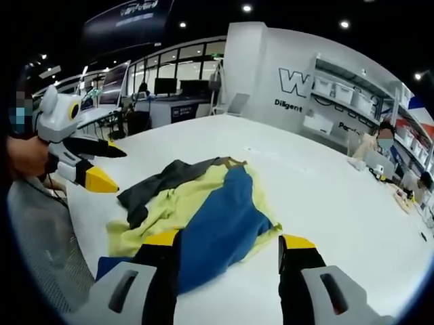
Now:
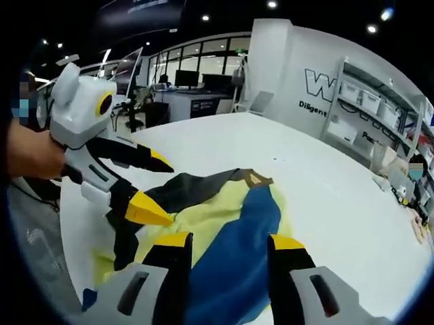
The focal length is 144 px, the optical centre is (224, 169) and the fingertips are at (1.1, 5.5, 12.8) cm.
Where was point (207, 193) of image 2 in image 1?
[196, 174]
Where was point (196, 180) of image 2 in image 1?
[187, 165]
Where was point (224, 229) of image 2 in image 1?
[211, 195]
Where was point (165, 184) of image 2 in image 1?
[162, 170]
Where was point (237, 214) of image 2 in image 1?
[220, 186]
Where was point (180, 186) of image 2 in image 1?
[175, 169]
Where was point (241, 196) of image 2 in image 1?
[222, 174]
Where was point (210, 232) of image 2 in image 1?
[200, 198]
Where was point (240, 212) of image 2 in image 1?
[222, 185]
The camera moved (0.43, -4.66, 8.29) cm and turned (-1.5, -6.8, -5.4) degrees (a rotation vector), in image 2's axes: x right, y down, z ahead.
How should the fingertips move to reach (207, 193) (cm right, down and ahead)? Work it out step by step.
Match in image 1: (196, 174)
Lens distortion: small
Corrected for the turn = (196, 174) rotated by (1.5, 6.8, 5.4) degrees = (213, 168)
Disparity in y = 168 − 193 = -25 px
Pixels from centre = 168 − 169 = -1 px
Depth = (focal length × move down − pixels from centre × move ahead) ÷ disparity = (144 × (-4.66) − (-1) × 8.29) ÷ (-25) = (-671.04 − (-8.29)) ÷ (-25) = -662.75 ÷ (-25) = 26.5 cm
Right of the camera ≈ -3.1 cm
Down from the camera ≈ 4.6 cm
Offset = (right, down, depth) − fingertips = (-3.1, 4.6, 26.5) − (1.1, 5.5, 12.8) = (-4.2, -0.9, 13.7) cm
Between the fingers? no
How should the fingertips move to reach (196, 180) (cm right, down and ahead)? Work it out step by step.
Match in image 1: (187, 165)
Lens distortion: small
Corrected for the turn = (187, 165) rotated by (1.5, 6.8, 5.4) degrees = (205, 159)
Disparity in y = 159 − 180 = -21 px
Pixels from centre = 159 − 169 = -10 px
Depth = (focal length × move down − pixels from centre × move ahead) ÷ disparity = (144 × (-4.66) − (-10) × 8.29) ÷ (-21) = (-671.04 − (-82.9)) ÷ (-21) = -588.14 ÷ (-21) = 28.0 cm
Right of the camera = (x − centre x) × depth ÷ focal length = (196 − 224) × 28.0 ÷ 144 = -5.4 cm
Down from the camera = (y − centre y) × depth ÷ focal length = (180 − 169) × 28.0 ÷ 144 = 2.1 cm
Offset = (right, down, depth) − fingertips = (-5.4, 2.1, 28.0) − (1.1, 5.5, 12.8) = (-6.5, -3.4, 15.2) cm
Between the fingers? no
